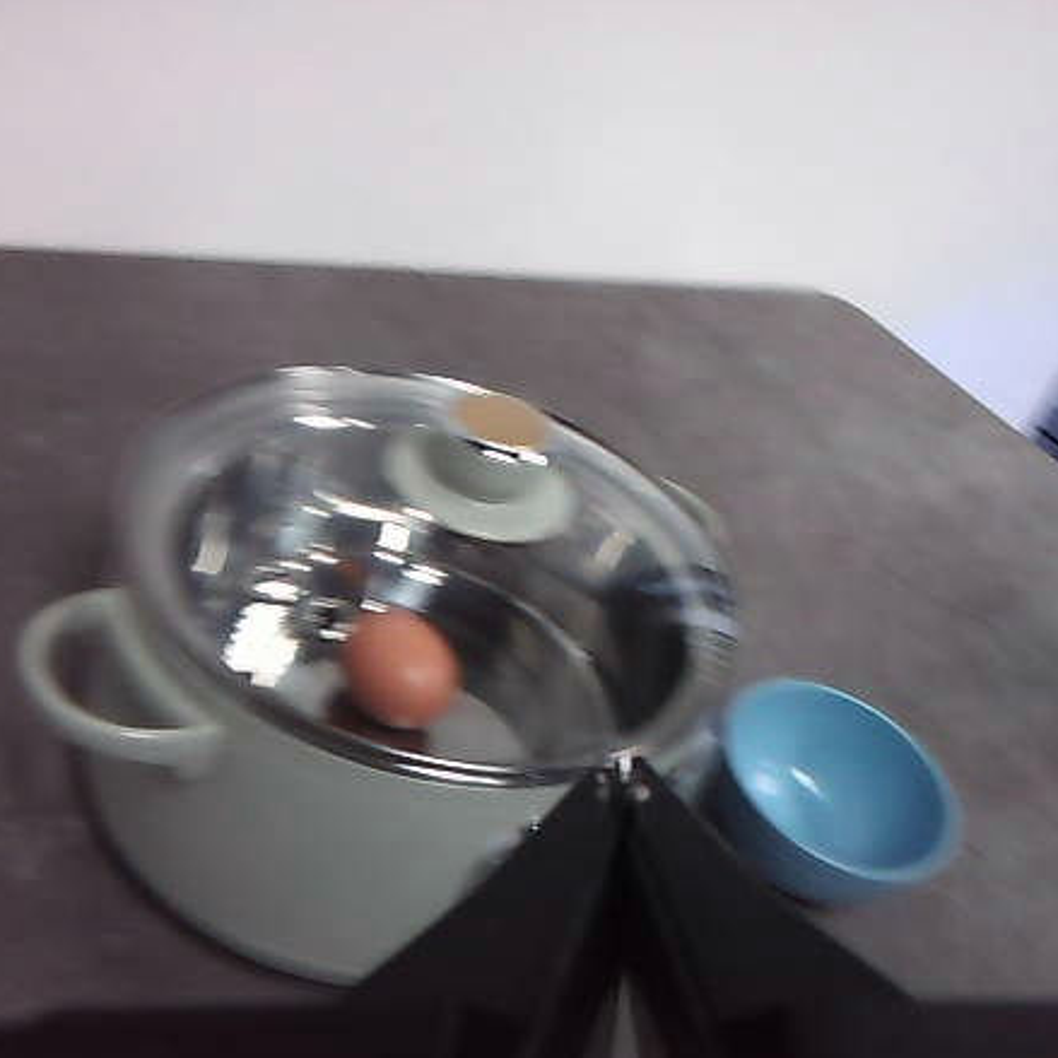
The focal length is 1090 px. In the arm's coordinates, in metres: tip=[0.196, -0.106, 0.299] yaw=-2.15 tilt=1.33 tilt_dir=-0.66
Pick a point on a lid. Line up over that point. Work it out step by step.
Lid: at (309, 500)
Spot straight below the gripper: below the image
Offset right in the image ≈ -0.083 m
Offset up in the image ≈ 0.316 m
Image right, in the arm's axes = (cos(yaw), sin(yaw)) = (cos(-2.15), sin(-2.15)) = (-0.547, -0.837)
Image up, in the arm's axes = (-sin(yaw), cos(yaw)) = (0.837, -0.547)
Move = offset right · image right + offset up · image up = -0.083 · (-0.547, -0.837) + 0.316 · (0.837, -0.547) = (0.310, -0.103) m
Target = tip + move = (0.196, -0.106) + (0.310, -0.103) = (0.506, -0.209) m
Distance to move = √(0.310² + (-0.103)²) = 0.327 m
Already lined up (within 0.02 m)? 0.327 ≥ 0.02, so no
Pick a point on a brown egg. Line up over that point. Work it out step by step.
Brown egg: at (401, 666)
Spot straight below the gripper: below the image
Offset right in the image ≈ -0.027 m
Offset up in the image ≈ 0.267 m
Image right, in the arm's axes = (cos(yaw), sin(yaw)) = (cos(-2.15), sin(-2.15)) = (-0.547, -0.837)
Image up, in the arm's axes = (-sin(yaw), cos(yaw)) = (0.837, -0.547)
Move = offset right · image right + offset up · image up = -0.027 · (-0.547, -0.837) + 0.267 · (0.837, -0.547) = (0.238, -0.123) m
Target = tip + move = (0.196, -0.106) + (0.238, -0.123) = (0.434, -0.229) m
Distance to move = √(0.238² + (-0.123)²) = 0.268 m
Already lined up (within 0.02 m)? 0.268 ≥ 0.02, so no
